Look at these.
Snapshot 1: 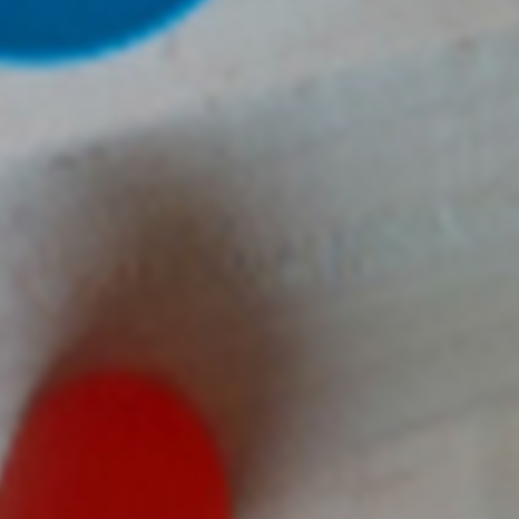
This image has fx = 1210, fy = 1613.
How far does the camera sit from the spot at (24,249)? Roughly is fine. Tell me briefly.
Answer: 10 inches.
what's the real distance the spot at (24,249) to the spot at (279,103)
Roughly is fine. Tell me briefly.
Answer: Close to 2 inches.
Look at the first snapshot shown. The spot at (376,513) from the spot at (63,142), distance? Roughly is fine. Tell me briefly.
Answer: Approximately 4 inches.
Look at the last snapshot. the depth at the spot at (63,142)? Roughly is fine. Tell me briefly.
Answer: The spot at (63,142) sits about 9 inches away.
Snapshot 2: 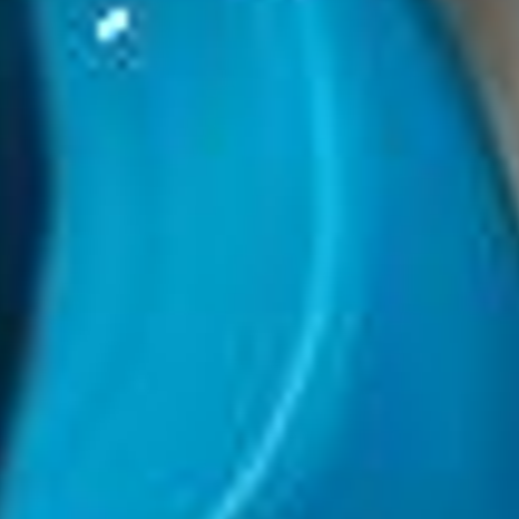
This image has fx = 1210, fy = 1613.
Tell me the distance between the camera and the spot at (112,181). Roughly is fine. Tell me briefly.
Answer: Close to 4 inches.
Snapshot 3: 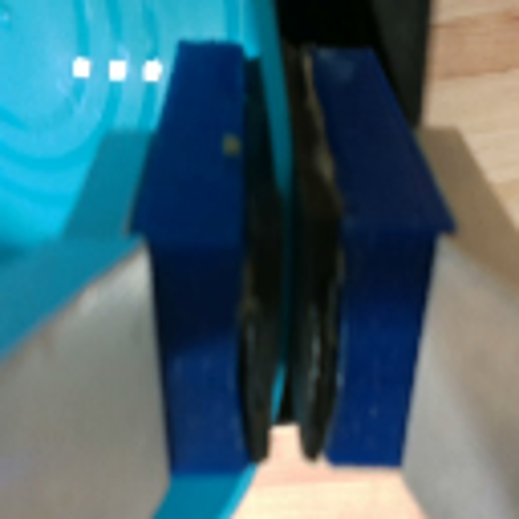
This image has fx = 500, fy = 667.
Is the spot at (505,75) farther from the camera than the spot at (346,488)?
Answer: nope
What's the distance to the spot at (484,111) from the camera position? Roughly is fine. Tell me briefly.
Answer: Looks like 15 inches.
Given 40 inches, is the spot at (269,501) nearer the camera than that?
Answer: yep
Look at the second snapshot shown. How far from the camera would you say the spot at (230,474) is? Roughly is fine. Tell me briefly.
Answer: Approximately 4 inches.
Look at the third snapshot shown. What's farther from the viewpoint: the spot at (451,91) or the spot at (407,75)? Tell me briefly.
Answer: Farther: the spot at (451,91)
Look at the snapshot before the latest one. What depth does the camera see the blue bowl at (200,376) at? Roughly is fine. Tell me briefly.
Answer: Looks like 4 inches.
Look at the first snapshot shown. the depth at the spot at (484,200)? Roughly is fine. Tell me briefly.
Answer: Looks like 9 inches.
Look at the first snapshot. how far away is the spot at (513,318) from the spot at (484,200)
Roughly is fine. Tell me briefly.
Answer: My estimate is 1 inch.
